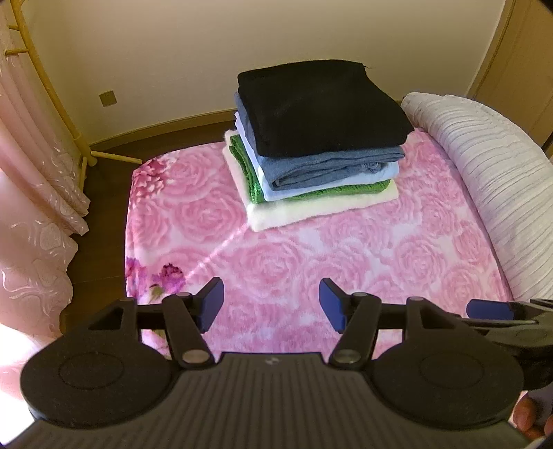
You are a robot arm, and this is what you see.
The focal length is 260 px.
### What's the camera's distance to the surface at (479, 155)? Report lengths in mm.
It's about 510 mm away.

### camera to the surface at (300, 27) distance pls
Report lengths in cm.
The surface at (300, 27) sits about 104.6 cm away.

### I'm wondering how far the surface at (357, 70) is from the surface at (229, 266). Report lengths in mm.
Roughly 435 mm.

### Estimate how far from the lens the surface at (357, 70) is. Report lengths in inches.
That's 16.1 in.

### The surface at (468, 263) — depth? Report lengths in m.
The camera is 0.472 m from the surface at (468, 263).

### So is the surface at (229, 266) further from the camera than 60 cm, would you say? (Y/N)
N

